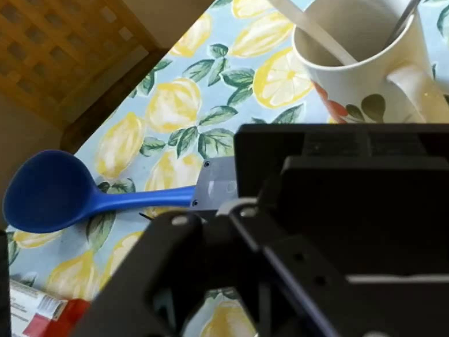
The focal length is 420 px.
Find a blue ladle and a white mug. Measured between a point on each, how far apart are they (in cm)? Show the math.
Blue ladle: pixel (52, 197), depth ≈ 43.4 cm
White mug: pixel (380, 89), depth ≈ 27.0 cm
Difference in the image plane ≈ 31.1 cm
Depth difference = 43.4 - 27.0 = 16.4 cm
Distance = √(difference in the image plane² + depth difference²) = √(31.1² + 16.4²) = 35.2 cm
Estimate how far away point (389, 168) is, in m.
0.132
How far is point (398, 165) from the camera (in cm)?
13.4
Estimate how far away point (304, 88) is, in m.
0.408
